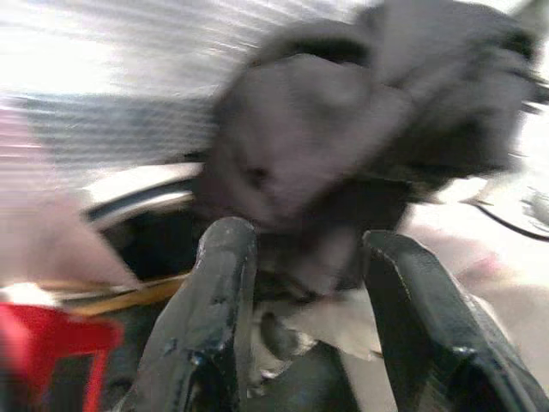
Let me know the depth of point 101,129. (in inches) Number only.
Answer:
9.4
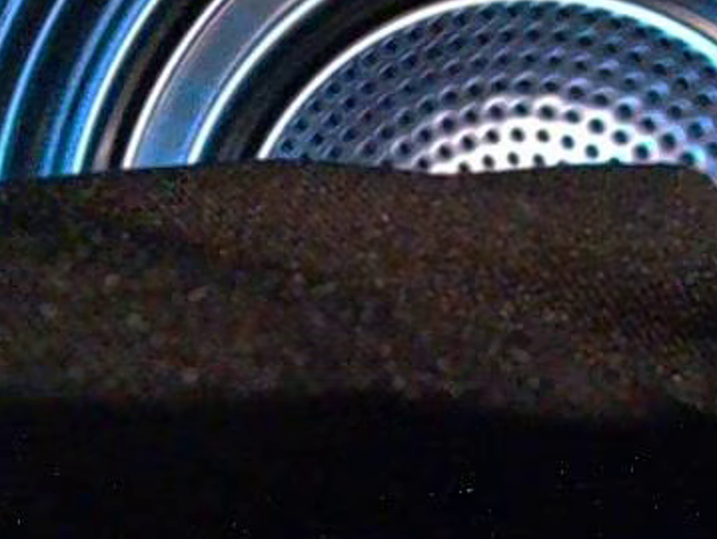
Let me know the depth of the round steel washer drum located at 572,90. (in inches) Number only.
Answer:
16.0
